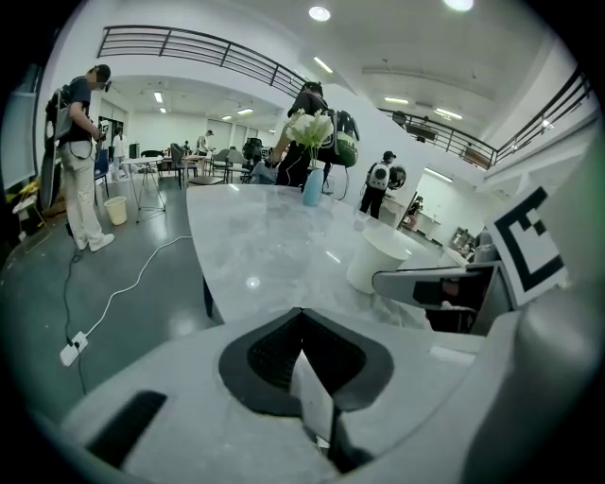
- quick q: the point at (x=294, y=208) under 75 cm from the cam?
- Yes
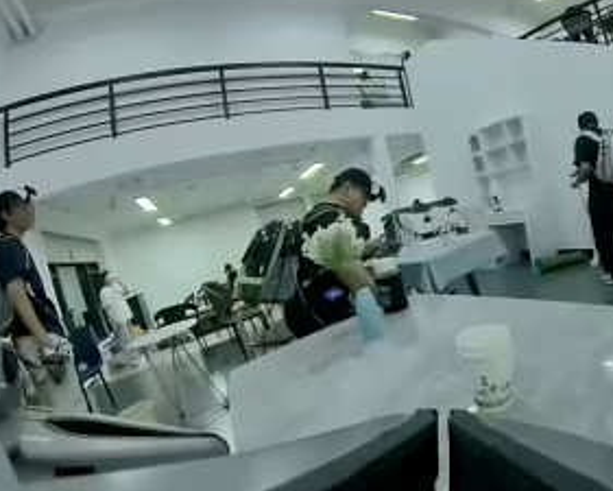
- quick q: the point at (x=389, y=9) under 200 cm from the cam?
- No
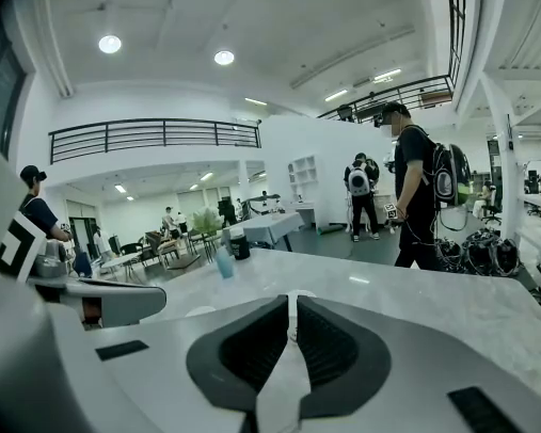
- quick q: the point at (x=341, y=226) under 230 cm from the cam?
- No
